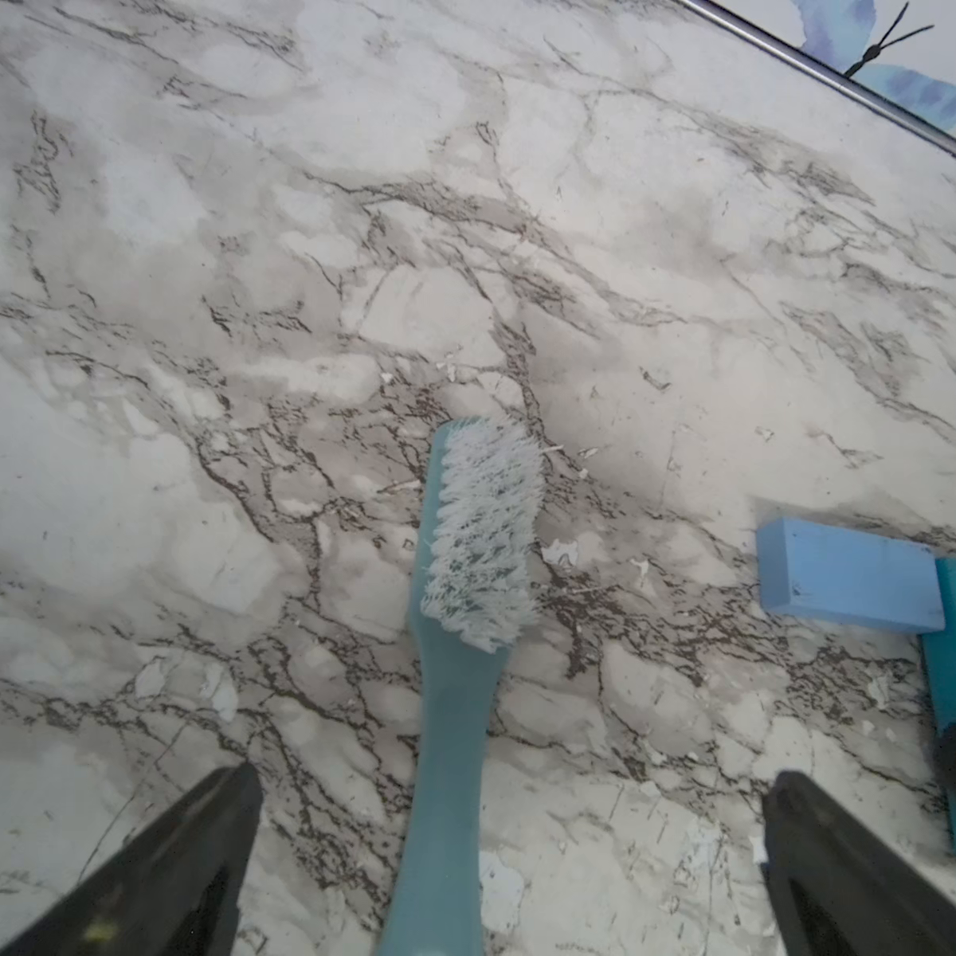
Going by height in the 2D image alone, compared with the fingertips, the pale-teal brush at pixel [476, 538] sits higher.
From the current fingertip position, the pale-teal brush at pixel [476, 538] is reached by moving 0.3 inches left, 0.1 inches up and 2.9 inches forward.
